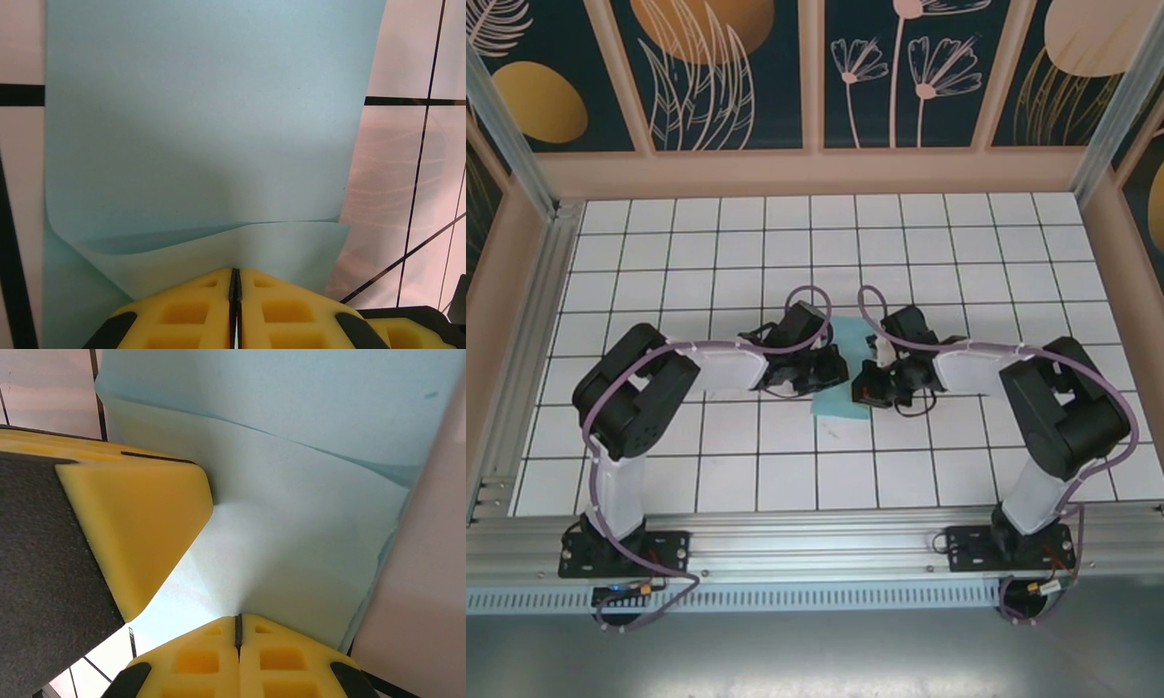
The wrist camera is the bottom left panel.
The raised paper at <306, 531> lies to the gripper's right.
